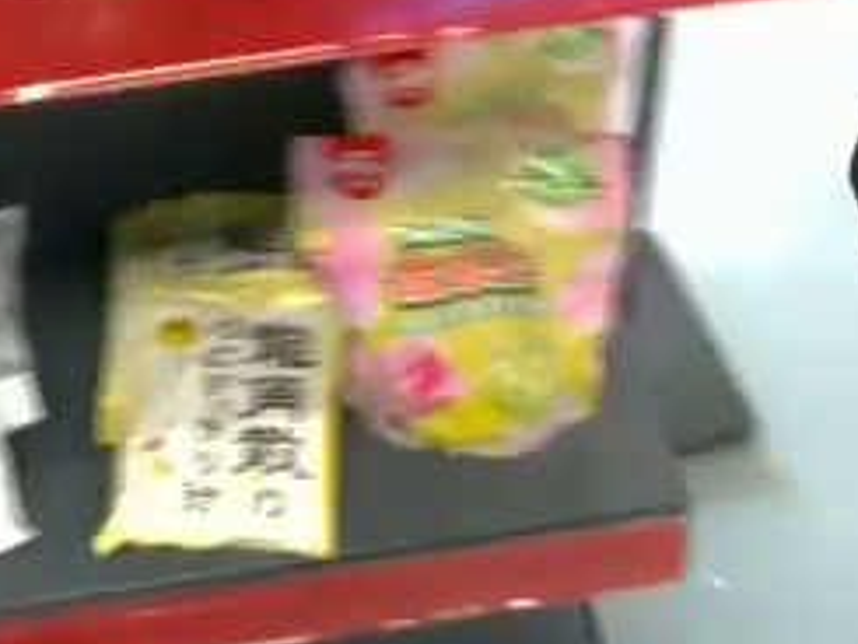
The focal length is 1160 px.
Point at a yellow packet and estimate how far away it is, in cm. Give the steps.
Position in the image: (225, 484)
Endpoints: (134, 413), (334, 413)
Size in pixels = 334 - 134 = 200 px
Real size ≈ 12.0 cm
Distance = focal length * real size / size in pixels = 1160 * 12.0 / 200 = 69.6 cm
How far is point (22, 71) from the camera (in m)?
0.34
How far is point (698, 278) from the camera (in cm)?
145.2
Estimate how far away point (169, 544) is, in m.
0.66
